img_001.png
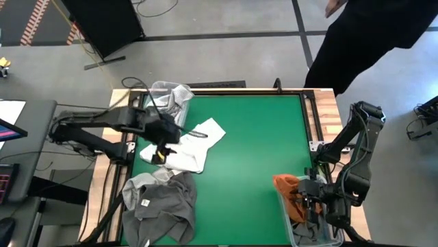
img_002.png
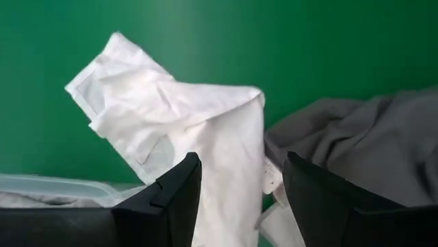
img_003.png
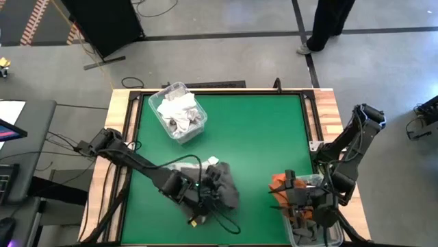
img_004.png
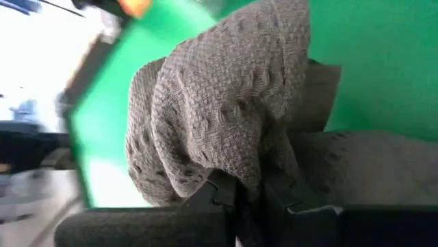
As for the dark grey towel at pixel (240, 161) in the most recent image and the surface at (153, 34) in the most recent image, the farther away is the surface at (153, 34) in the most recent image.
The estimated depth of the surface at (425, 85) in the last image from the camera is 19.8 cm.
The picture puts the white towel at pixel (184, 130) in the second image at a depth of 31.0 cm.
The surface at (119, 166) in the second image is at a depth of 32.0 cm.
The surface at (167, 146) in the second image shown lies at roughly 31.6 cm from the camera.
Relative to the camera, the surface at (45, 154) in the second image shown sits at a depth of 32.4 cm.
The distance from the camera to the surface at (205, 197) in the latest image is 6.4 cm.
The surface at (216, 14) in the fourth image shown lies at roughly 34.5 cm from the camera.
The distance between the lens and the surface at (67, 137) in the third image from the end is 32.5 cm.
